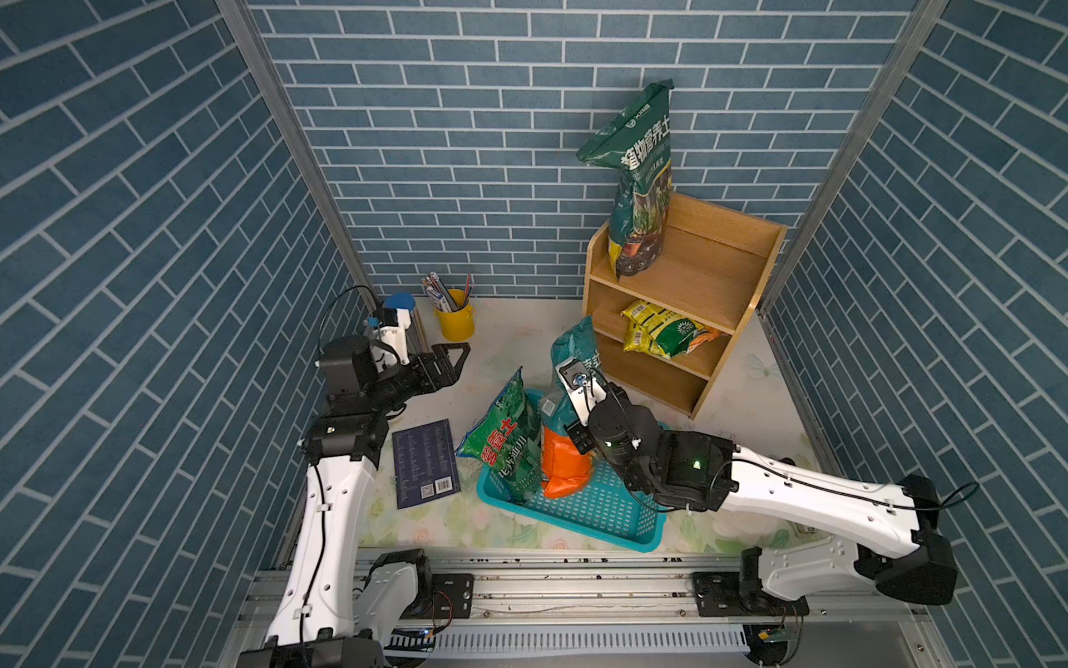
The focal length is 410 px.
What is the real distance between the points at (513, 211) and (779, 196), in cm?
65.7
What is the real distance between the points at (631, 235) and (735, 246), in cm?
30.8
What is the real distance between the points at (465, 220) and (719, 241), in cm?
61.9
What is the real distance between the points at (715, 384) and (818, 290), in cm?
37.9
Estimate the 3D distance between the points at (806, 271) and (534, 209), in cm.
73.4
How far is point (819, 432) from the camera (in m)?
1.025
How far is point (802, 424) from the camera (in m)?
0.987
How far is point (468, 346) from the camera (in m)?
0.689
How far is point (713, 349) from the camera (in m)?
0.891
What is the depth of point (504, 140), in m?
0.893
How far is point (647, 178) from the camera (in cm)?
70.1
